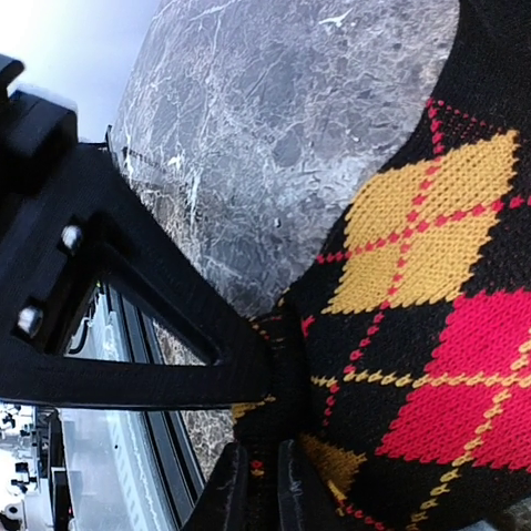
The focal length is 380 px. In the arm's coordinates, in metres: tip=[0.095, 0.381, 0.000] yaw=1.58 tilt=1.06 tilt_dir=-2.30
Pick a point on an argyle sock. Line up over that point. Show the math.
Argyle sock: pixel (453, 325)
Spot straight below the gripper: (272, 455)
Offset right in the picture ≈ 0.051 m
Offset up in the picture ≈ 0.035 m
Picture right, in the arm's axes = (cos(yaw), sin(yaw)) = (cos(1.58), sin(1.58)) = (-0.009, 1.000)
Picture up, in the arm's axes = (-sin(yaw), cos(yaw)) = (-1.000, -0.009)
Move = offset right × picture right + offset up × picture up = 0.051 × (-0.009, 1.000) + 0.035 × (-1.000, -0.009) = (-0.035, 0.051) m
New position = tip + move = (0.095, 0.381) + (-0.035, 0.051) = (0.060, 0.432) m
Length of the move = √((-0.035)² + 0.051²) = 0.062 m
Lined up before the move (within 0.02 m)? 0.062 ≥ 0.02, so no
